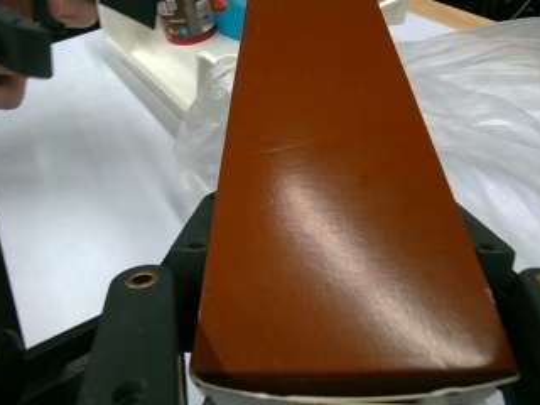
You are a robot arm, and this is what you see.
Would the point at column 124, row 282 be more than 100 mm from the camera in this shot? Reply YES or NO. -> NO.
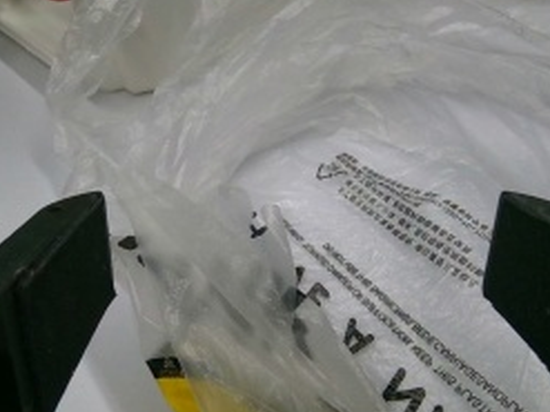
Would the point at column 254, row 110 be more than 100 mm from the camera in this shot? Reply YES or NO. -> YES.
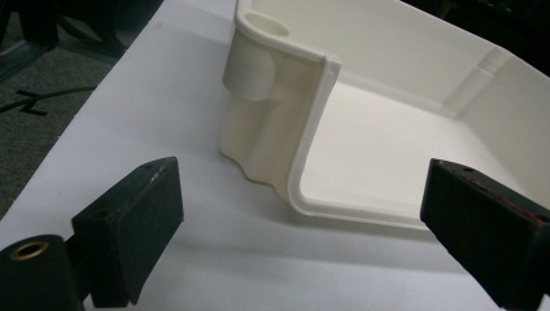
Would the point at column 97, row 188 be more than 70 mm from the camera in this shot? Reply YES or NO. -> YES.
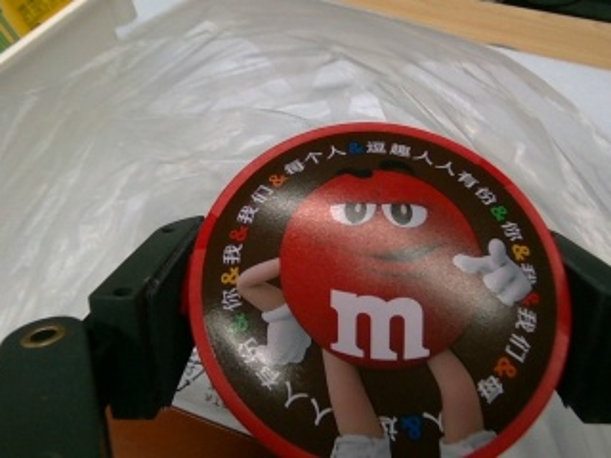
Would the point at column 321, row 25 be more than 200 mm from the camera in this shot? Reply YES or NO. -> YES.
